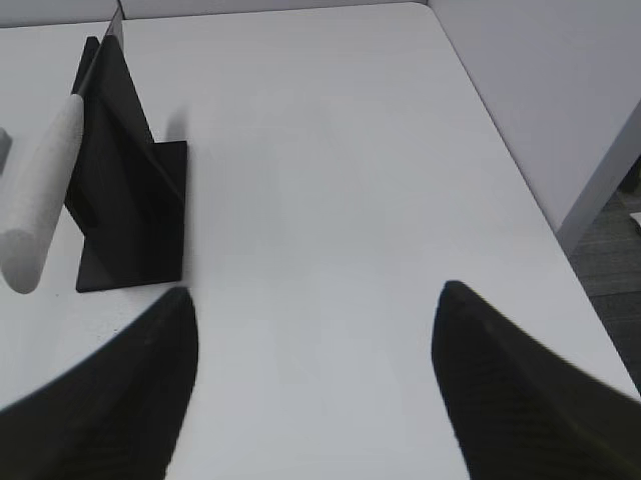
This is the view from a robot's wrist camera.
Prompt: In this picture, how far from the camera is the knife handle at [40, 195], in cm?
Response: approx. 24.2 cm

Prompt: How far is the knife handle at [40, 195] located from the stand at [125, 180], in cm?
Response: approx. 12.8 cm

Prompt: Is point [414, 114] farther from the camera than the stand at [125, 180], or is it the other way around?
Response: point [414, 114]

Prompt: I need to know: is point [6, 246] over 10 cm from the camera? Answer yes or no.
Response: yes

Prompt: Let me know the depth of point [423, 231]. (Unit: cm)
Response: approx. 41.3 cm

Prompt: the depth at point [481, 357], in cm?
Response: approx. 9.3 cm

